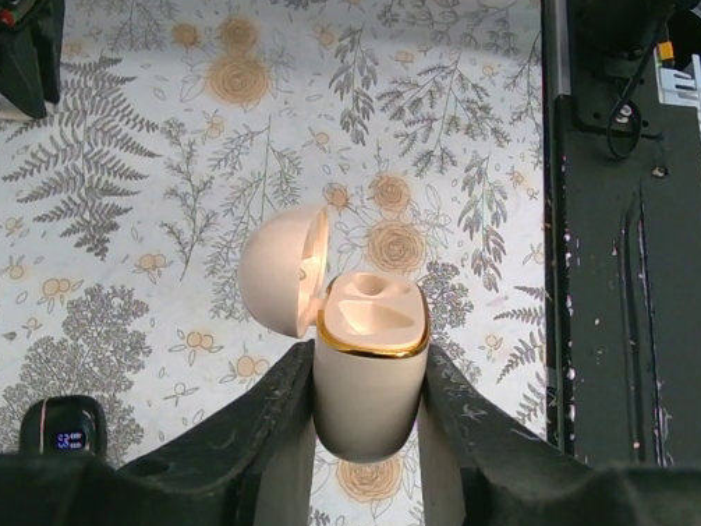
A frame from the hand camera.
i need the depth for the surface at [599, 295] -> 16 in
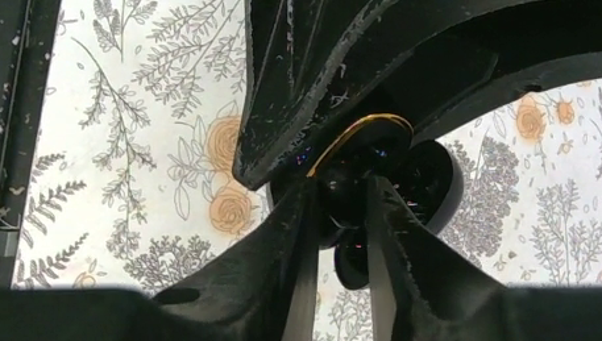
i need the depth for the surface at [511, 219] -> 17 in
